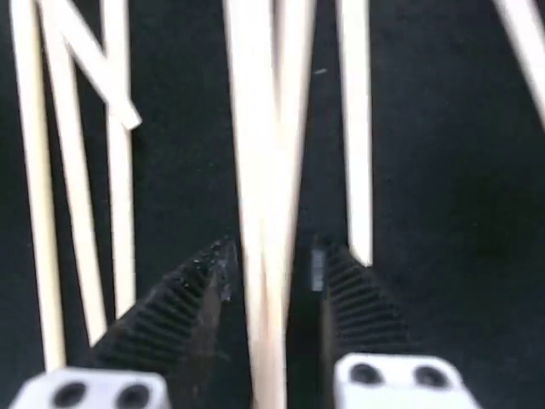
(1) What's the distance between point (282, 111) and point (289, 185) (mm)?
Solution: about 23 millimetres
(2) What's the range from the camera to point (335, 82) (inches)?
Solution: about 4.5 inches
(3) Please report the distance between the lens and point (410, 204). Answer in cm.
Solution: about 12.4 centimetres
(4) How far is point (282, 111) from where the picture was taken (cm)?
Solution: about 11.5 centimetres
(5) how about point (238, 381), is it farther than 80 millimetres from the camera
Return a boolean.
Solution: true
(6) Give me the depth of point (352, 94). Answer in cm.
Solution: about 11.5 centimetres
